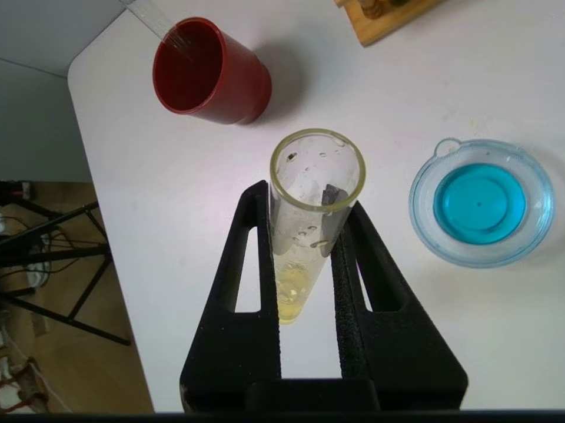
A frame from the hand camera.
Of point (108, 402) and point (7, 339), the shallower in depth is point (108, 402).
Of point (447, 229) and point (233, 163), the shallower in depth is point (447, 229).
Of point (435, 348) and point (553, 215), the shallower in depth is point (435, 348).
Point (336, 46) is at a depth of 14.1 in.
